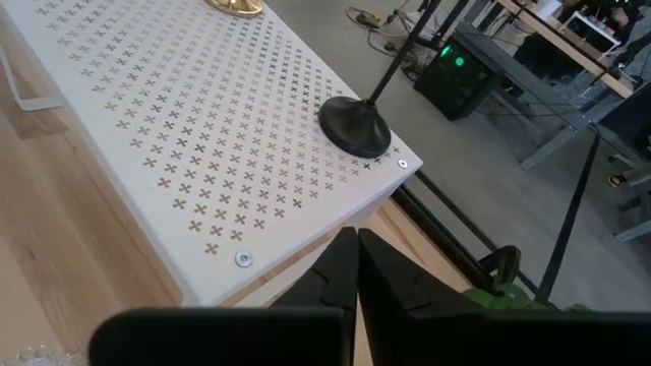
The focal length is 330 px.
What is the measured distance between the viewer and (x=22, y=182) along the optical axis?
1.002ft

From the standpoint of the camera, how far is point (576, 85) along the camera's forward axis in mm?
2893

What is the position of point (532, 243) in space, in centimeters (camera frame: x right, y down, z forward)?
(134.8, 38.1, 215.1)

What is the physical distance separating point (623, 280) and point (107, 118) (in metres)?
3.15

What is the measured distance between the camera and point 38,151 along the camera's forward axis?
0.33m

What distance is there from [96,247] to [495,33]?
382.4cm

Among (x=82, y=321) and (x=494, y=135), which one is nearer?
(x=82, y=321)

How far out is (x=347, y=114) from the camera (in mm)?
279

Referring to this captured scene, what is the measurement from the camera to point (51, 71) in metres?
0.20

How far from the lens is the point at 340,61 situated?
8.406 ft

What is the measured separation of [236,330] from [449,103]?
3.06 metres

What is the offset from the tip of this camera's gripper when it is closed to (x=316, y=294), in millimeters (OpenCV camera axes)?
(-12, 2, -46)

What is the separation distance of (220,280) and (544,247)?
99.48 inches

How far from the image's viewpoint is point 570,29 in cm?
256.6

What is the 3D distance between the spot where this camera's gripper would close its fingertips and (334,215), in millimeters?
118

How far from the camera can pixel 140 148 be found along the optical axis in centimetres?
19.7

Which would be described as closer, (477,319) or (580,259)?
(477,319)

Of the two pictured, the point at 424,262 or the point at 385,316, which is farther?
the point at 424,262

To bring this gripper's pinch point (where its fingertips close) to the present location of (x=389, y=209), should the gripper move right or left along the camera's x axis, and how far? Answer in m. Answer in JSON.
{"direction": "right", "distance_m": 0.080}

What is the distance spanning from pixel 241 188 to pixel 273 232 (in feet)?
0.12

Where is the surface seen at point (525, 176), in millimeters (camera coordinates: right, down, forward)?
(1628, -72, 2693)

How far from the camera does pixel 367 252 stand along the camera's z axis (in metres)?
0.08

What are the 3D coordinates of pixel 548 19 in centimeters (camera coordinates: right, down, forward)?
(176.2, -130.8, 260.1)

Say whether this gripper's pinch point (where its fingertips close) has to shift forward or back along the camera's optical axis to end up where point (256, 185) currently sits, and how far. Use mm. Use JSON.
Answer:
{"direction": "forward", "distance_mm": 106}

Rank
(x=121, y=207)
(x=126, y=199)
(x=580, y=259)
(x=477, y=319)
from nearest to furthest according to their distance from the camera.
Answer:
1. (x=477, y=319)
2. (x=126, y=199)
3. (x=121, y=207)
4. (x=580, y=259)

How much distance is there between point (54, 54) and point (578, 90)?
3673mm

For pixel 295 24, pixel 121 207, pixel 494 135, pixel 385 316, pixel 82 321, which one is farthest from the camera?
pixel 494 135
